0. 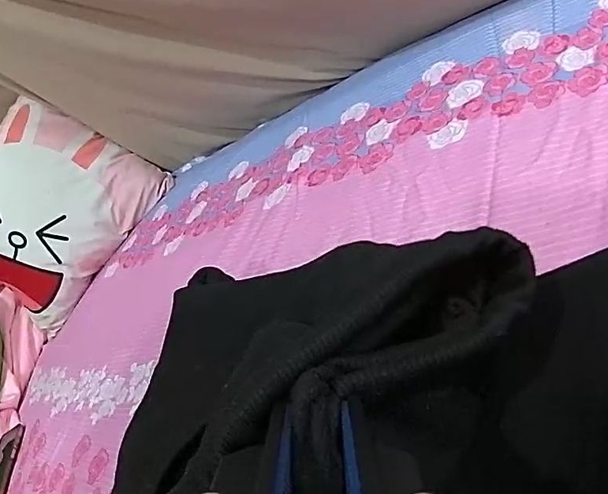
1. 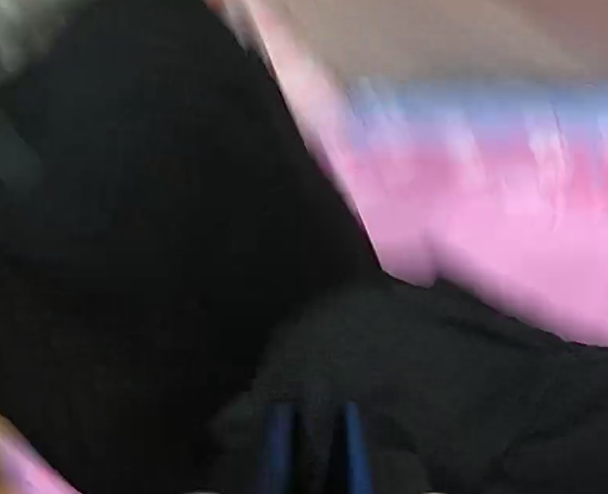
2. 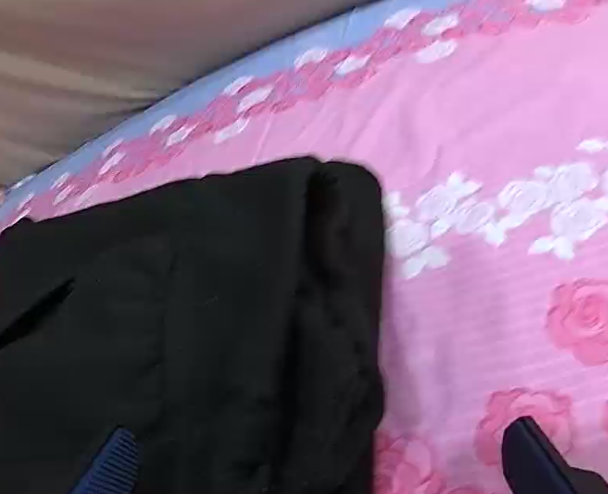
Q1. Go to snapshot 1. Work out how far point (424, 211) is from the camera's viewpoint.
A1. Maybe 0.409 meters.

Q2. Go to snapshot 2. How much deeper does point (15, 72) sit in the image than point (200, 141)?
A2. About 0.112 meters.

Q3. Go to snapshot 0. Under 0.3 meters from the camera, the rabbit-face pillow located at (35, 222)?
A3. no

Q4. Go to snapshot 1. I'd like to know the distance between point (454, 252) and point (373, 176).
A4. I'd say 0.173 meters.

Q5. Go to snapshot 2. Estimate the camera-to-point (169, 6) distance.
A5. Somewhere near 0.494 meters.

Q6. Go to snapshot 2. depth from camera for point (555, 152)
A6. I'd say 0.229 meters.

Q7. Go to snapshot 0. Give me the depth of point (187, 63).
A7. Close to 0.589 meters.

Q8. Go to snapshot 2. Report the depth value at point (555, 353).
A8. 0.155 meters, roughly.

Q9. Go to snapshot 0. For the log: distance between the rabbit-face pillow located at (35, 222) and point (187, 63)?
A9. Roughly 0.386 meters.

